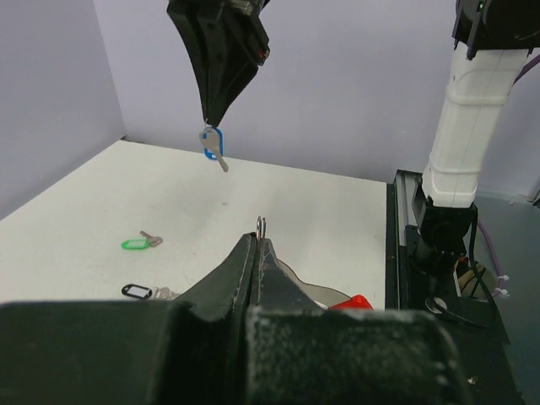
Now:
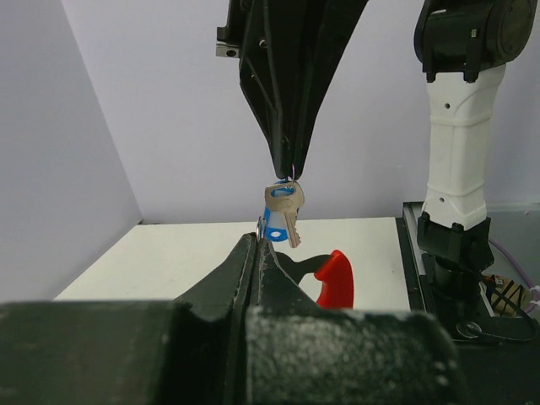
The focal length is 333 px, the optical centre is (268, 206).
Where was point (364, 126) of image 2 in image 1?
[380, 83]
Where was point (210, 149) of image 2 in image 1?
hidden
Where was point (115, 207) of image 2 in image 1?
[98, 117]
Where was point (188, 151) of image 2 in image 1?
[186, 70]
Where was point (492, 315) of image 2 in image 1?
[459, 295]
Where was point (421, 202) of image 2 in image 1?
[417, 174]
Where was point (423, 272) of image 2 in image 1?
[403, 243]
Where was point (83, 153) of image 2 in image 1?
[67, 49]
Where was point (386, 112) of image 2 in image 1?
[406, 72]
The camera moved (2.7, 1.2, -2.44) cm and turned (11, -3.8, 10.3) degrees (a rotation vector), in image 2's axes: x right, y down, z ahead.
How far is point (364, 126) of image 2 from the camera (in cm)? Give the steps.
Same point in image 1: (380, 83)
Lens distortion: small
Without the rotation = (380, 83) rotated by (-11, 3.8, -10.3) degrees = (380, 130)
Shift in x = 380 − 364 = 16 px
Pixels from centre = 380 − 268 = 112 px
Depth = (focal length × move right − pixels from centre × move ahead) / shift = (333 × 2.7 − 112 × (-2.44)) / 16 = (899.1 − (-273.28)) / 16 = 1172.38 / 16 = 73.3 cm
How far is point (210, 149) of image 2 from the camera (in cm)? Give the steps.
Same point in image 1: hidden, so can't triangulate
Depth ≈ 84.6 cm
